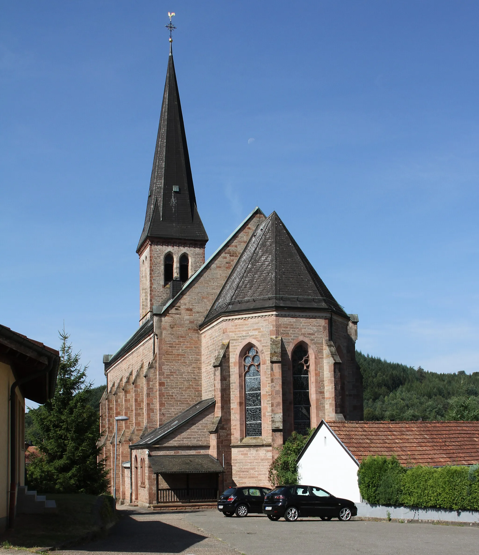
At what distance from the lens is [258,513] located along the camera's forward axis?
78.9ft

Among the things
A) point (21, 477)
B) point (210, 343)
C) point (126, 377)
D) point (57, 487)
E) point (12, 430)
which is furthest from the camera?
point (126, 377)

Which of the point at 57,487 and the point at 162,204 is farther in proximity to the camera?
the point at 162,204

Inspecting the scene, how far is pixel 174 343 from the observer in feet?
114

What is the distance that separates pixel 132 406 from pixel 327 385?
14784mm

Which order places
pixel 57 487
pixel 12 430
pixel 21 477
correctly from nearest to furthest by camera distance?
pixel 12 430
pixel 21 477
pixel 57 487

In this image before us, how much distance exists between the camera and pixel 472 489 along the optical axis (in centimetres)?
1733

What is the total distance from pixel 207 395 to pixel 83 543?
2106 cm

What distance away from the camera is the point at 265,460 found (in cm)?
2836

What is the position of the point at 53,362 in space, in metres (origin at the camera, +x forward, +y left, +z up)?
(13.42, 3.67, -1.68)

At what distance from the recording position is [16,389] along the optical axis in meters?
16.2

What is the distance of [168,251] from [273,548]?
1348 inches

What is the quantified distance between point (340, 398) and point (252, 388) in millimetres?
3862

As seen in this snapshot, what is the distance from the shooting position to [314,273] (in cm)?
3281

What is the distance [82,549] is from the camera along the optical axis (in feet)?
38.8

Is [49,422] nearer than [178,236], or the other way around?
[49,422]

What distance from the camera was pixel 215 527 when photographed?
60.6 feet

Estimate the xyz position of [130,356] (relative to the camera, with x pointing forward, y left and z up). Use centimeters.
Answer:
(4359, 697, -503)

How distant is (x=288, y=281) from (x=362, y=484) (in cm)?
1187

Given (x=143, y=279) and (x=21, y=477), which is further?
(x=143, y=279)

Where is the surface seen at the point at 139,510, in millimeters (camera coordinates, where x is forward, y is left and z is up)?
(29016, 4289, -9930)

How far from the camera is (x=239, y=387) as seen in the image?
98.3 ft

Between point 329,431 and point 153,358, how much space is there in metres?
14.2
